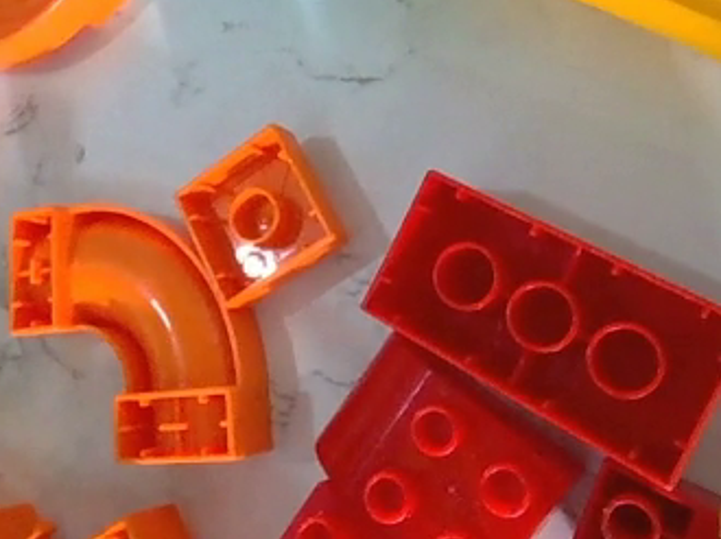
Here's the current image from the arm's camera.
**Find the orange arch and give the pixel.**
[145, 328]

